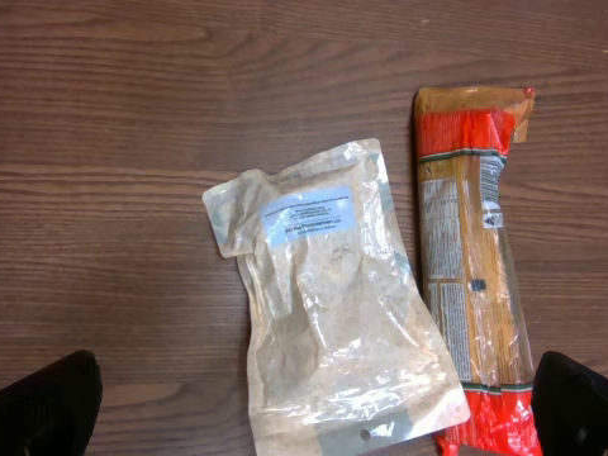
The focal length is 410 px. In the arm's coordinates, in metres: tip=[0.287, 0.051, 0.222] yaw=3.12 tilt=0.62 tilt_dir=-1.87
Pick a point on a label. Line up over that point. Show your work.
Label: pixel (312, 213)
Spot straight below the gripper: (251, 313)
Error right in the image ≈ 0.041 m
Error up in the image ≈ 0.074 m
Image right, in the arm's axes = (cos(yaw), sin(yaw)) = (cos(3.12), sin(3.12)) = (-1.000, 0.022)
Image up, in the arm's axes = (-sin(yaw), cos(yaw)) = (-0.022, -1.000)
Move = error right * image right + error up * image up = 0.041 * (-1.000, 0.022) + 0.074 * (-0.022, -1.000) = (-0.043, -0.073) m
Target = tip + move = (0.287, 0.051) + (-0.043, -0.073) = (0.244, -0.022) m
Length of the move = sqrt((-0.043)^2 + (-0.073)^2) = 0.085 m
Lined up already (within 0.02 m)? 0.085 >= 0.02, so no
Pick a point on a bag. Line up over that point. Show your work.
Bag: pixel (354, 381)
Spot straight below the gripper: (251, 313)
Error right in the image ≈ 0.074 m
Error up in the image ≈ -0.047 m
Image right, in the arm's axes = (cos(yaw), sin(yaw)) = (cos(3.12), sin(3.12)) = (-1.000, 0.022)
Image up, in the arm's axes = (-sin(yaw), cos(yaw)) = (-0.022, -1.000)
Move = error right * image right + error up * image up = 0.074 * (-1.000, 0.022) + (-0.047) * (-0.022, -1.000) = (-0.073, 0.049) m
Target = tip + move = (0.287, 0.051) + (-0.073, 0.049) = (0.214, 0.100) m
Length of the move = sqrt((-0.073)^2 + 0.049^2) = 0.088 m
Lined up already (within 0.02 m)? 0.088 >= 0.02, so no
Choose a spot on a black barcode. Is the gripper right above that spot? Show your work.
Black barcode: pixel (489, 162)
Spot straight below the gripper: (251, 313)
Error right in the image ≈ 0.172 m
Error up in the image ≈ 0.114 m
Image right, in the arm's axes = (cos(yaw), sin(yaw)) = (cos(3.12), sin(3.12)) = (-1.000, 0.022)
Image up, in the arm's axes = (-sin(yaw), cos(yaw)) = (-0.022, -1.000)
Move = error right * image right + error up * image up = 0.172 * (-1.000, 0.022) + 0.114 * (-0.022, -1.000) = (-0.175, -0.110) m
Target = tip + move = (0.287, 0.051) + (-0.175, -0.110) = (0.112, -0.059) m
Length of the move = sqrt((-0.175)^2 + (-0.110)^2) = 0.207 m
Lined up (within 0.02 m)? 0.207 >= 0.02, so no
